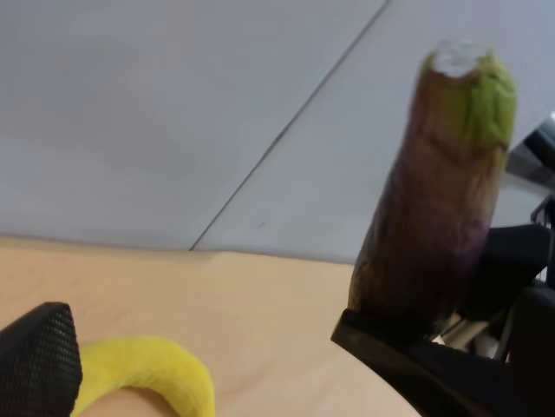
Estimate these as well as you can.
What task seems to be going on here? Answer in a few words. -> Picking up a vegetable
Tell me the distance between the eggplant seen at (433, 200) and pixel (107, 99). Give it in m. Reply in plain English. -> About 0.360 metres.
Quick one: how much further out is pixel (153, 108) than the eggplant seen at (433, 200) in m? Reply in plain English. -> 0.317 metres, approximately.
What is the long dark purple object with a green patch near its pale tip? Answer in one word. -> Eggplant
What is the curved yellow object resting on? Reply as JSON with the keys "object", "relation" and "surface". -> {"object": "curved yellow object", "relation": "on", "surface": "tan tabletop"}
